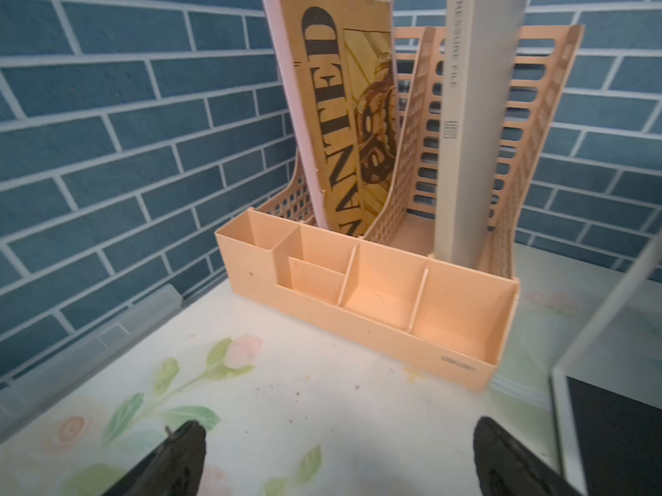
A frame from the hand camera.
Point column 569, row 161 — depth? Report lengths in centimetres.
42.6

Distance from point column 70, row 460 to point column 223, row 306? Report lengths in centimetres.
17.9

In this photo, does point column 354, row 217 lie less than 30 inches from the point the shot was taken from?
Yes.

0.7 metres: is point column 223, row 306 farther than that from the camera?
No.

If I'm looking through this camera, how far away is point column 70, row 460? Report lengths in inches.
8.9

